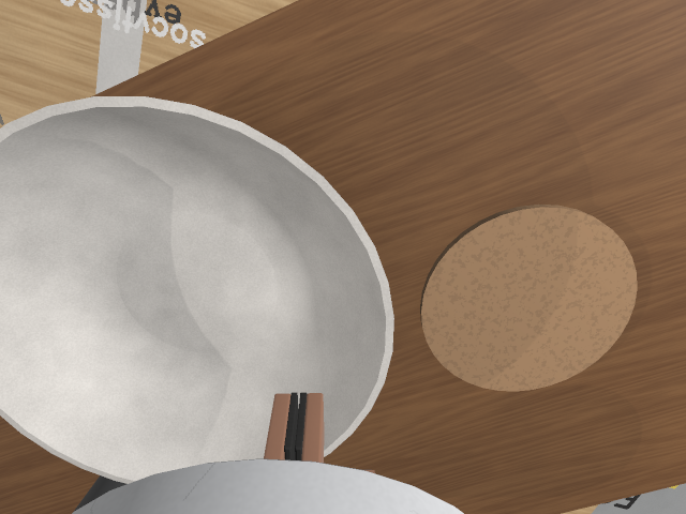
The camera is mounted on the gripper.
How far back from the lens is the bowl at (176, 288), in inches? 8.1 inches
Check the photo: how much farther is the coaster at (527, 298) than the point at (624, 79), in inches? 1.4 inches
Depth-wise, the point at (264, 16) or the point at (549, 276): which comes first? The point at (264, 16)
